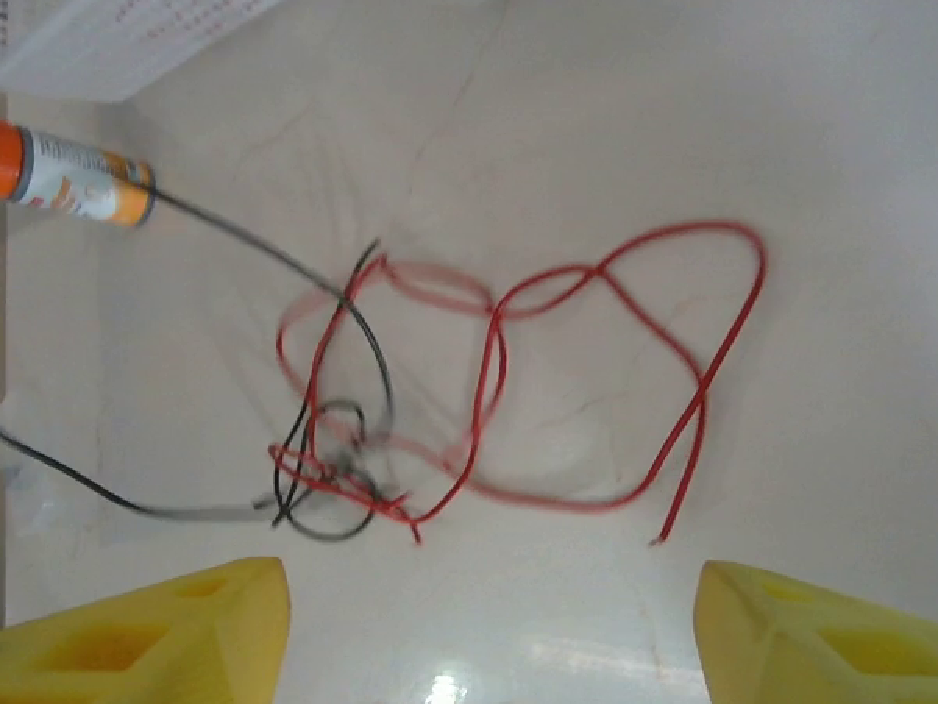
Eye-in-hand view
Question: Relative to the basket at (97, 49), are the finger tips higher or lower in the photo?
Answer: lower

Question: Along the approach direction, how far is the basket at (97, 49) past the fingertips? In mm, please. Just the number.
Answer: 364

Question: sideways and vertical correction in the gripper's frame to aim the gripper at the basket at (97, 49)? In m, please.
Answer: left: 0.250, up: 0.081

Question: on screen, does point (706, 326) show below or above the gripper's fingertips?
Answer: above

